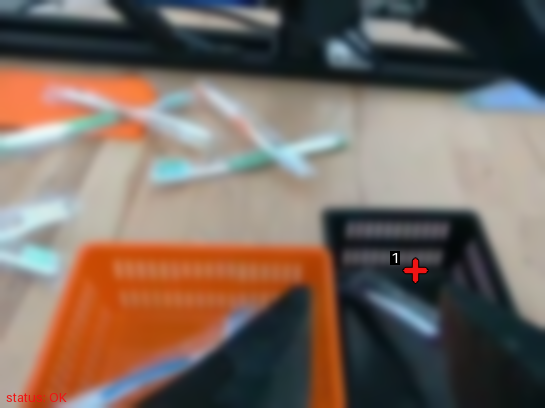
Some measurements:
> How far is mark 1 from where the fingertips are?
approx. 0.29 m
